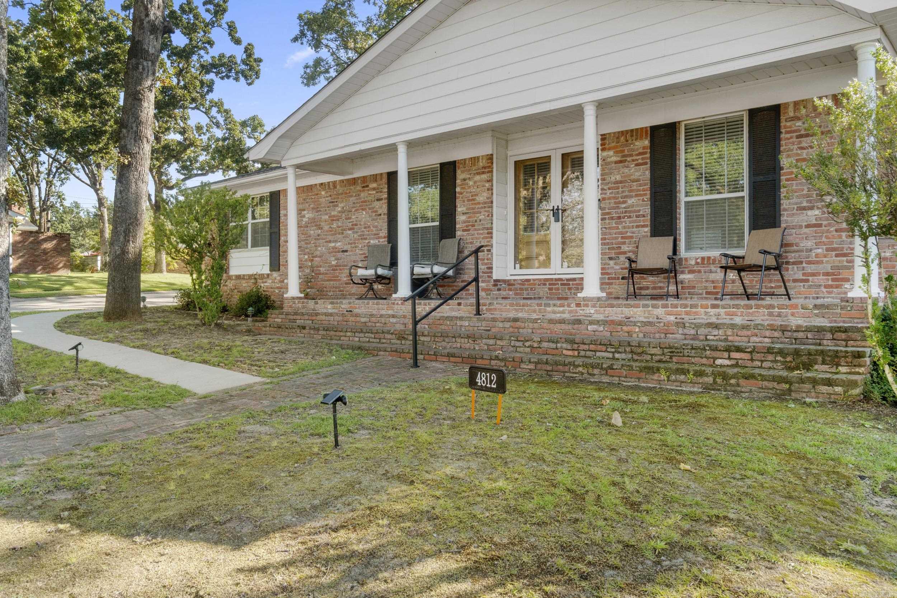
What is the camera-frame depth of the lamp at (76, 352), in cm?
745.0
